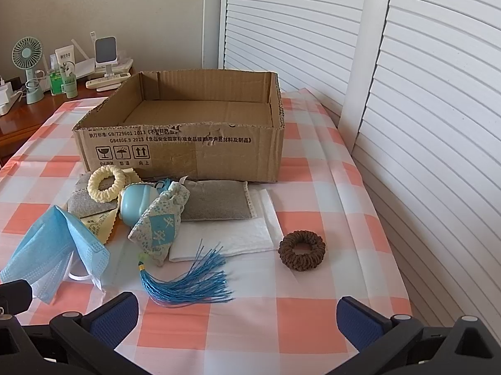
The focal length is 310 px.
To reach the tassel seen at (201, 284), does the brown scrunchie seen at (298, 262) need to go left or right, judging by the image?
left
Vertical direction only, in the image: which way is the brown scrunchie seen at (298, 262) from the box seen at (201, 124), up or down?
down
Going from the mask seen at (40, 258) to the box seen at (201, 124), what are the camera-frame left/right, up/down and forward/back distances? Round it.
right 6 inches; up 6 inches; forward 3 inches
If the robot picked up the mask seen at (40, 258), which horizontal direction would it need to carry it to reach the white cloth seen at (261, 234)?
right
Is the brown scrunchie seen at (298, 262) narrow enough for the robot's fingers, which open to 4 inches? (Y/N)
Y
